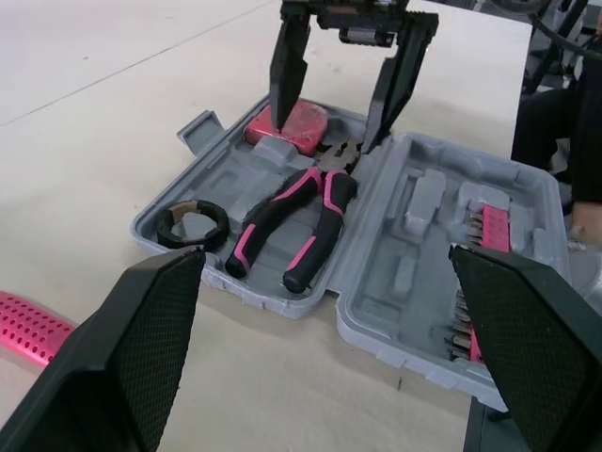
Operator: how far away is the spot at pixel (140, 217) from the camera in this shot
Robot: 22 centimeters
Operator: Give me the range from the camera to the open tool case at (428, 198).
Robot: 26 centimeters
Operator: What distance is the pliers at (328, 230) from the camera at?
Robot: 22 centimeters
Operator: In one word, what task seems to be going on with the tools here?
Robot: Packing
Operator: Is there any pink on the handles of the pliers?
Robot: Yes, pink accents
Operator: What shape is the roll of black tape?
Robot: The roll of black tape is shaped like a ring.
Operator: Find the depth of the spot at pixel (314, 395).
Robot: 18 centimeters
